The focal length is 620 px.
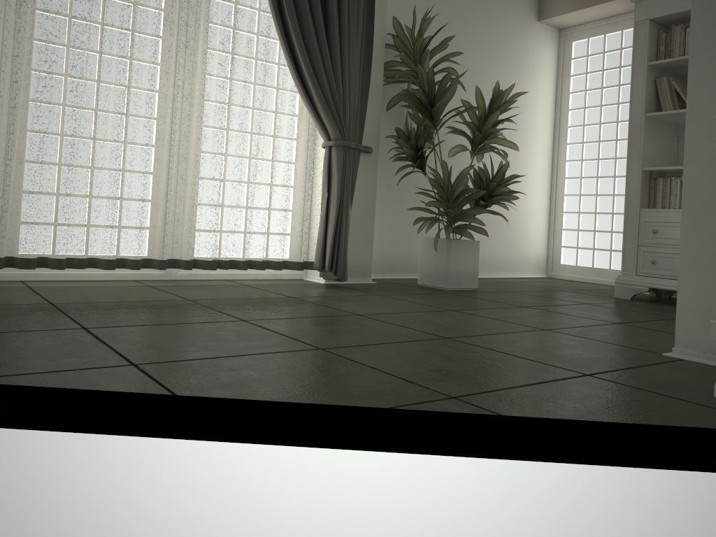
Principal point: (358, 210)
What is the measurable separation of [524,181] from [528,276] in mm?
925

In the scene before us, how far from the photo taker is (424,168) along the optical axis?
14.8 ft

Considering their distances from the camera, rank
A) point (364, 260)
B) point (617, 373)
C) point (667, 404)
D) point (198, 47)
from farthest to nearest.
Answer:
point (364, 260)
point (198, 47)
point (617, 373)
point (667, 404)

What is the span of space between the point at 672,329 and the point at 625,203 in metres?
1.65

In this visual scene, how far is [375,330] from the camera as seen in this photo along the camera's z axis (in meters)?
2.49

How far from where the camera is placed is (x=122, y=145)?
10.9ft

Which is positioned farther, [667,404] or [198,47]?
[198,47]

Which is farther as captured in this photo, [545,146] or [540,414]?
[545,146]

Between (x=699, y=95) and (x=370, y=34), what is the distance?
2.36 m

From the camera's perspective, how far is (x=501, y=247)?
5.78 meters

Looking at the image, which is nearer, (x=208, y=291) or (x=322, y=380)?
(x=322, y=380)

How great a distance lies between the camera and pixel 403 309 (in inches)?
125

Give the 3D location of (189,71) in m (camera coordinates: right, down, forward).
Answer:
(-1.00, -0.82, 3.64)

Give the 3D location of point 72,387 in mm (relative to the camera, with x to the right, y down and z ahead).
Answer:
(-675, 418, 1459)

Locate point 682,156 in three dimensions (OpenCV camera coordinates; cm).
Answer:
(230, -38, 438)

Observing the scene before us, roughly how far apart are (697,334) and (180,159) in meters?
2.77

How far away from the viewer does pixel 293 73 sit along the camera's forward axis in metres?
3.83

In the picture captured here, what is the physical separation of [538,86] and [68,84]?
14.4 ft

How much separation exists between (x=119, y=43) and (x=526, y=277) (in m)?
4.20

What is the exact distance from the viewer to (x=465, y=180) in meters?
4.40

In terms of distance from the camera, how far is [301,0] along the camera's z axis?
3.81 meters

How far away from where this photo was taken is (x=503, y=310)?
3358 millimetres

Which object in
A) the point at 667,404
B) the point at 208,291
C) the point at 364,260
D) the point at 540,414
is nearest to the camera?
the point at 540,414
